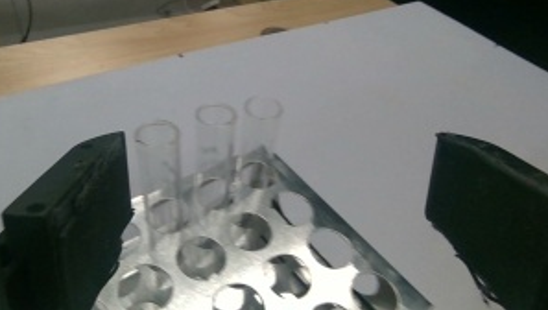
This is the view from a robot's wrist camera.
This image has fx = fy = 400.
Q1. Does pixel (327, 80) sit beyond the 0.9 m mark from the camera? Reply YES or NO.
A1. NO

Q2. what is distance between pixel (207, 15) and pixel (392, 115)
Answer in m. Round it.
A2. 0.26 m

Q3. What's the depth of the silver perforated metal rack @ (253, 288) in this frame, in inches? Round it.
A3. 6 in

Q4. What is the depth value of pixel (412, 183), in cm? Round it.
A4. 32 cm

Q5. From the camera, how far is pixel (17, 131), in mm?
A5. 266 mm

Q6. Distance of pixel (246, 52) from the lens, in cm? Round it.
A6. 41 cm

